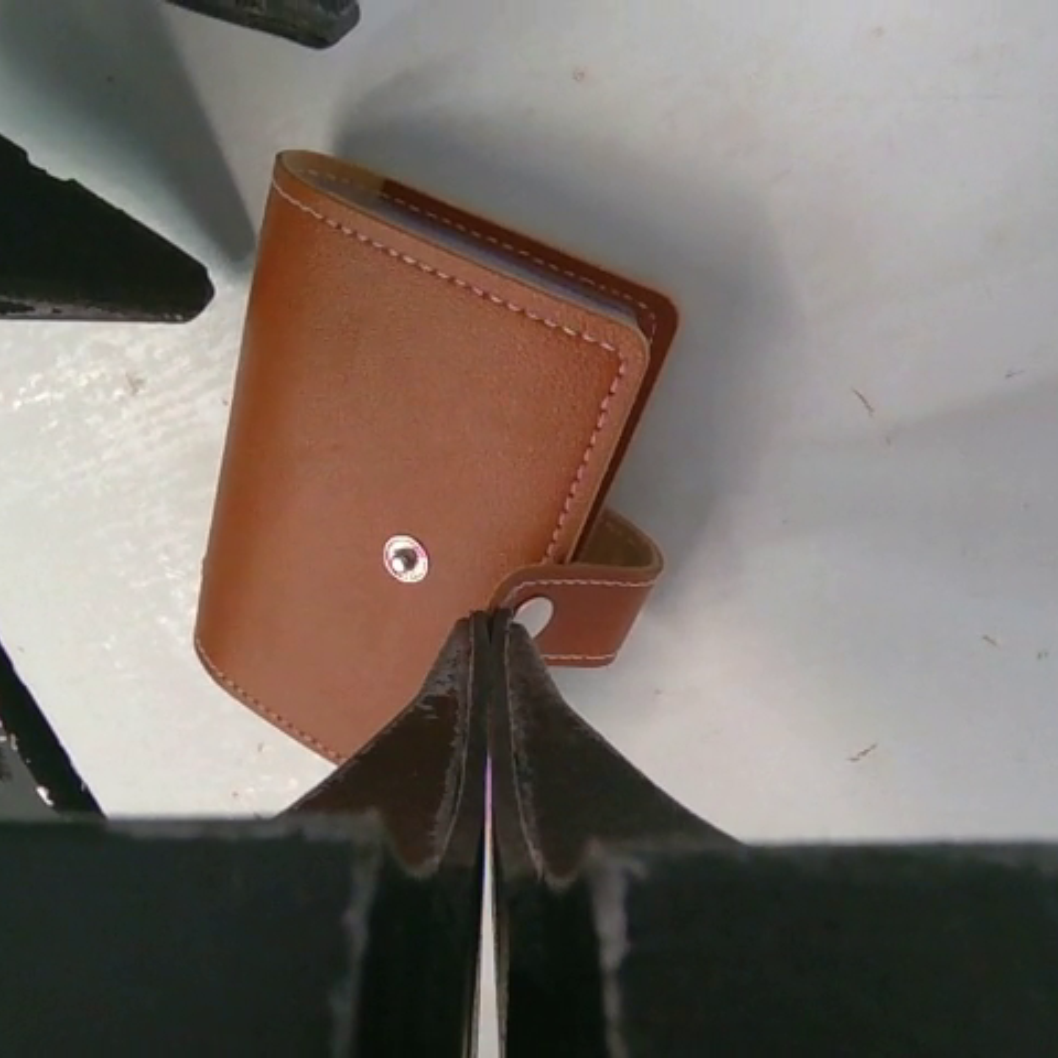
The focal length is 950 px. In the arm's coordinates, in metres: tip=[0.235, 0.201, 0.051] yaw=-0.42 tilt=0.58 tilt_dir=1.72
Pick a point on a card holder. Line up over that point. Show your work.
Card holder: pixel (448, 362)
Going straight down, the gripper lands at: (561, 534)
Error right in the image ≈ -0.011 m
Error up in the image ≈ 0.040 m
Image right, in the arm's axes = (cos(yaw), sin(yaw)) = (cos(-0.42), sin(-0.42)) = (0.913, -0.408)
Image up, in the arm's axes = (-sin(yaw), cos(yaw)) = (0.408, 0.913)
Move = error right × image right + error up × image up = -0.011 × (0.913, -0.408) + 0.040 × (0.408, 0.913) = (0.006, 0.041) m
Target = tip + move = (0.235, 0.201) + (0.006, 0.041) = (0.241, 0.242) m
Distance to move = √(0.006² + 0.041²) = 0.041 m
Lined up before moving (within 0.02 m)? 0.041 ≥ 0.02, so no
